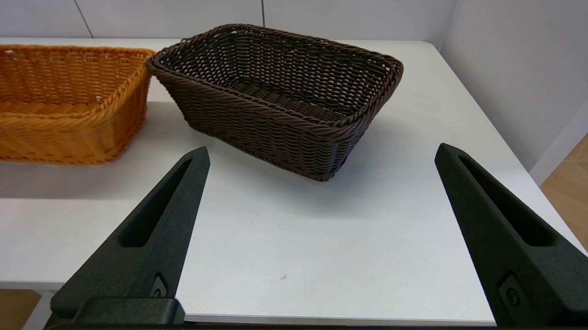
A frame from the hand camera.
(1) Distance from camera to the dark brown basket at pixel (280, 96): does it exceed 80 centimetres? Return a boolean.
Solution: false
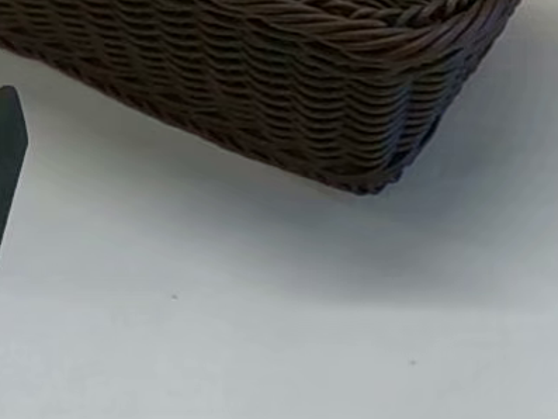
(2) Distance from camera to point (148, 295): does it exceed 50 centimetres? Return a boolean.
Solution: false
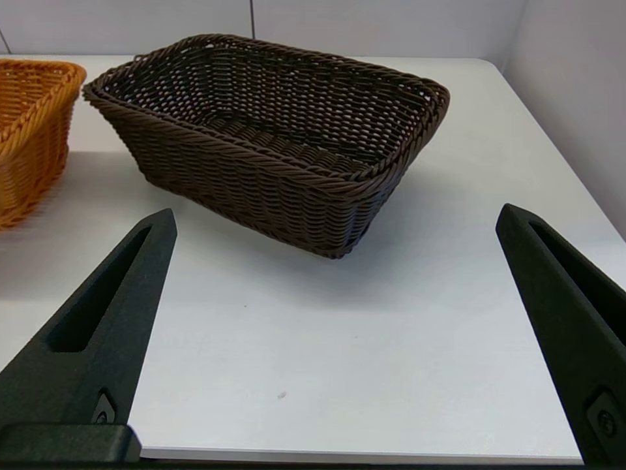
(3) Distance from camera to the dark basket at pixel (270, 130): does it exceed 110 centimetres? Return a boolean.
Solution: false
